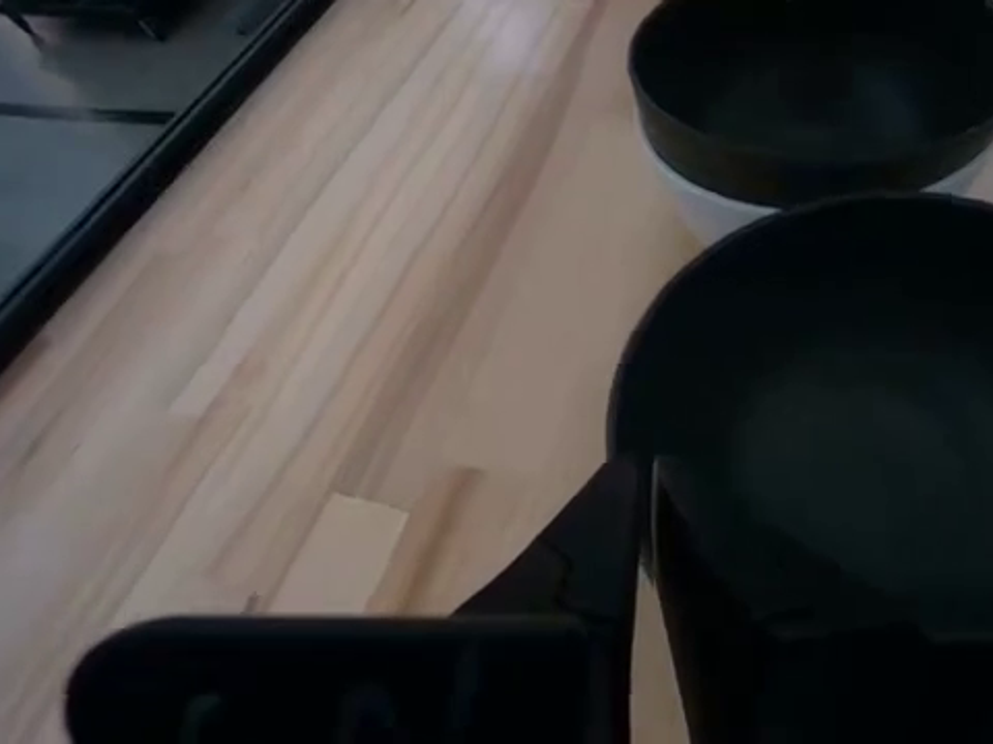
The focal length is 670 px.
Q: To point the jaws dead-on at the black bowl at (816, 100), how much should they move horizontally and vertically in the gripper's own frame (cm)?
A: Right by 9.9 centimeters, up by 7.3 centimeters
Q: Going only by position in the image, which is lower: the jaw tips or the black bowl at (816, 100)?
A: The jaw tips
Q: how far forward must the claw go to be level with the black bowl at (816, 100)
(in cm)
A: Roughly 26.1 centimeters
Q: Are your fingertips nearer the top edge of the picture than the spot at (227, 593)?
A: Yes
